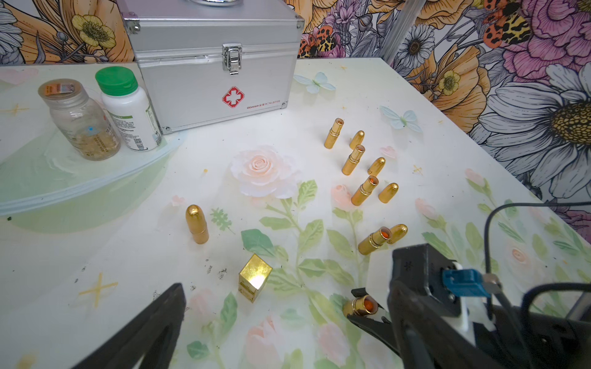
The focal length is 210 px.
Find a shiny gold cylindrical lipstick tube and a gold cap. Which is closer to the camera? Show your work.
Shiny gold cylindrical lipstick tube: at (380, 236), depth: about 26.4 cm
Gold cap: at (386, 194), depth: about 35.7 cm
Depths: 26.4 < 35.7
Closer: shiny gold cylindrical lipstick tube
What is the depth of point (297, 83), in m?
0.540
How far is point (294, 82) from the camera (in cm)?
54.1
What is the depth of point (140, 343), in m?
0.066
